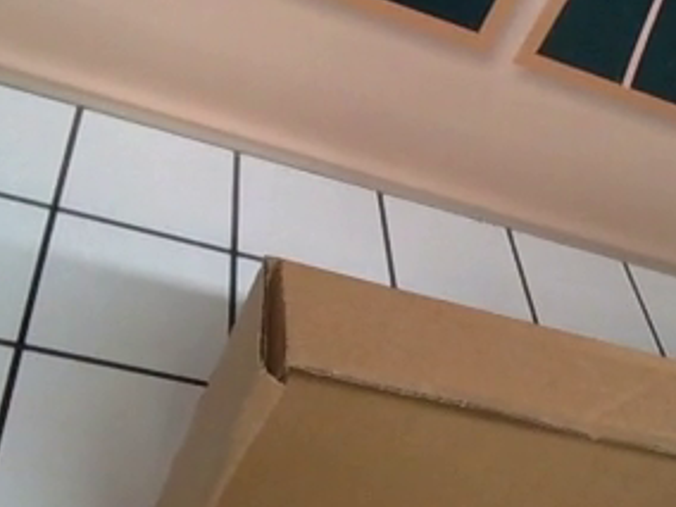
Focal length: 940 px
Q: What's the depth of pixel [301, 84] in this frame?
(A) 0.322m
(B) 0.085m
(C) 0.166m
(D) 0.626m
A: D
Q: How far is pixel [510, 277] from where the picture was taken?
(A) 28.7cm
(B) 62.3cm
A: B
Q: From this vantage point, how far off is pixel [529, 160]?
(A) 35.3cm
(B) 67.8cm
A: B
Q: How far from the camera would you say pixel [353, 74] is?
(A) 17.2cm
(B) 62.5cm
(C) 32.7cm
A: B
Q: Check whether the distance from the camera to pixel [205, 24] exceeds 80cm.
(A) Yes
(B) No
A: B
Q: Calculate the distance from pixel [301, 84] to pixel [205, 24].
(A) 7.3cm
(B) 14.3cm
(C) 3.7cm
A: A
